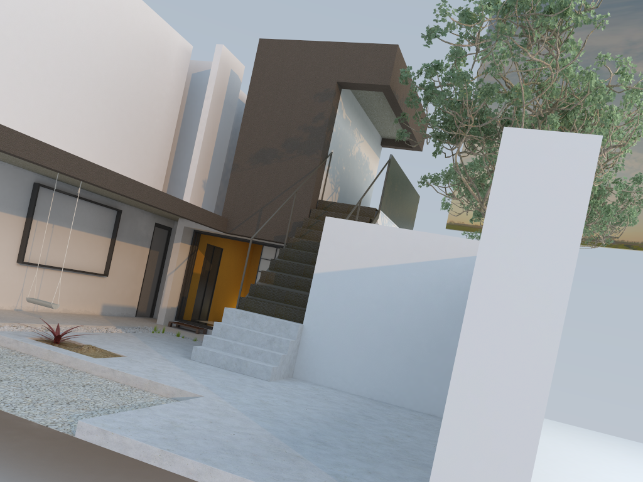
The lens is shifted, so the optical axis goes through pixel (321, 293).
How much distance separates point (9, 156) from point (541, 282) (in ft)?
23.6

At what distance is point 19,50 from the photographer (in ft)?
26.3

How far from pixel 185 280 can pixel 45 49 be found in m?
4.85

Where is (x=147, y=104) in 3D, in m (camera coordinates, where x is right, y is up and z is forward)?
(-3.35, 3.65, 10.70)

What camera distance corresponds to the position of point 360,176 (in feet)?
40.3

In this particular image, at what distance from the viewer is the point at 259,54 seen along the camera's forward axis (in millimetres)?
10553

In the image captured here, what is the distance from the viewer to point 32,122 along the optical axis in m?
8.44

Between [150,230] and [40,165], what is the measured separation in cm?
501

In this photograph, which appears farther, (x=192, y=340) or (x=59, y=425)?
(x=192, y=340)

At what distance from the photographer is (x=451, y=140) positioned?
908 cm

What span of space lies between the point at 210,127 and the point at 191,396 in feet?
24.7

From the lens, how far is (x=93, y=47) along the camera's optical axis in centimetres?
923

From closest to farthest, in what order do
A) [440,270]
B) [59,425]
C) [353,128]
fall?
1. [59,425]
2. [440,270]
3. [353,128]

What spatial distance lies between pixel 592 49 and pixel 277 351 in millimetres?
18438

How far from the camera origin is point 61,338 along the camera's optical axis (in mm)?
6516

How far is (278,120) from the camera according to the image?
33.8ft

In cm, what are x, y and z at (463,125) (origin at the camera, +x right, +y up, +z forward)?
(221, 262, 866)

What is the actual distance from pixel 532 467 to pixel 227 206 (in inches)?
339

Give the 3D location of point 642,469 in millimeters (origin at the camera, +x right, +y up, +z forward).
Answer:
(6024, -3298, 10398)

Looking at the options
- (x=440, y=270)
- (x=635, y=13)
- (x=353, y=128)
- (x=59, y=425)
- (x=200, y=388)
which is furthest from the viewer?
(x=635, y=13)

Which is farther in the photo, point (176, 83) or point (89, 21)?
point (176, 83)

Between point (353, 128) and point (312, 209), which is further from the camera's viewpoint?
point (353, 128)

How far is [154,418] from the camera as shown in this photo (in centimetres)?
414
